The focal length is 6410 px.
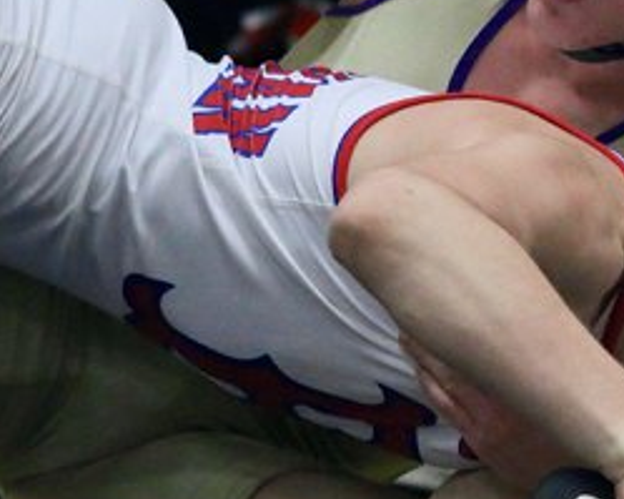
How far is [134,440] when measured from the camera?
6.36m

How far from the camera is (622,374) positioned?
5.20 metres

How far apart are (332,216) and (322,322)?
40cm

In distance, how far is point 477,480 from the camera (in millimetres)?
5807

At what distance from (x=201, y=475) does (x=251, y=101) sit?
43 cm

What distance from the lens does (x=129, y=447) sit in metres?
6.37

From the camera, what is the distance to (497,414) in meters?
5.52

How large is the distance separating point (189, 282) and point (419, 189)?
24.7 inches

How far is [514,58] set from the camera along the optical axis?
6735 millimetres

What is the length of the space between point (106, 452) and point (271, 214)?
0.62 metres

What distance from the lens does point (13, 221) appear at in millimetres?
5935

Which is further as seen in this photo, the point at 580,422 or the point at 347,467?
the point at 347,467

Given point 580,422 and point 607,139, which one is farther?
point 607,139

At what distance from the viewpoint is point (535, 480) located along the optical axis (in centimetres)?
559

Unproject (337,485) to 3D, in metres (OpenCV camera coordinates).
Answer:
(0.02, 0.23, 6.18)

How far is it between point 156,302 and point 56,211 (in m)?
0.15

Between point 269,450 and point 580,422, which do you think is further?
point 269,450

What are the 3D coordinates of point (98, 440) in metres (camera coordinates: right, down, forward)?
(-0.21, 0.19, 6.33)

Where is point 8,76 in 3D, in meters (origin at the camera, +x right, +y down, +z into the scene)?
(-0.27, -0.16, 5.79)

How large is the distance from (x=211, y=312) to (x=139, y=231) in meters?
0.10

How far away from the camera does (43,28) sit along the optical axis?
5.85 meters
